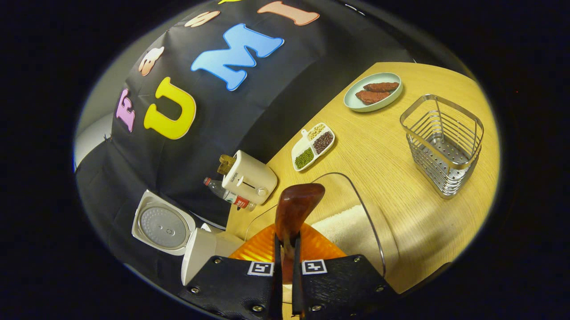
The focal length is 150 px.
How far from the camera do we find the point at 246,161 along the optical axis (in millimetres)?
438

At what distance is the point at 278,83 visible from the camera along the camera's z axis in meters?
0.473

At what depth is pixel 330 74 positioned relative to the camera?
0.444 meters

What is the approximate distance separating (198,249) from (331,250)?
247 millimetres

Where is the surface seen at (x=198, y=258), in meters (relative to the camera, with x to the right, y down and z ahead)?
(-0.162, 0.202, 0.170)

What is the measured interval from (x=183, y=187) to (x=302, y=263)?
936 millimetres

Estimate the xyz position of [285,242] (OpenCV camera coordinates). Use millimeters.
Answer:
(0, 73, 99)

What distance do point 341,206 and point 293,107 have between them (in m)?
0.456

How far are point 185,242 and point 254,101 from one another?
0.678 metres

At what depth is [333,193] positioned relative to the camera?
0.274m

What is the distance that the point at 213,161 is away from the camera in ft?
2.177

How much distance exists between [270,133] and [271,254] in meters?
0.561

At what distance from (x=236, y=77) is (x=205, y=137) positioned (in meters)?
0.339

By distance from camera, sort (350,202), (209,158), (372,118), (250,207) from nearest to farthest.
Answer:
(350,202), (372,118), (250,207), (209,158)

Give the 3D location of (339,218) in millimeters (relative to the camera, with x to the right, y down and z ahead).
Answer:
(95, 110, 223)

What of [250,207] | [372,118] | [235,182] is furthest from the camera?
[250,207]

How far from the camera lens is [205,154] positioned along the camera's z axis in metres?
0.641

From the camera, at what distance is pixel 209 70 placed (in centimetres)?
41.3

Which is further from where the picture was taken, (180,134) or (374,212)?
(180,134)

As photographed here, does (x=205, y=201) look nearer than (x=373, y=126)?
No

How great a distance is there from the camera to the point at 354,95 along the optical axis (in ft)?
1.204

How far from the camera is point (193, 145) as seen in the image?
0.607 meters

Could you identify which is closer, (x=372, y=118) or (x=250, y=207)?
(x=372, y=118)
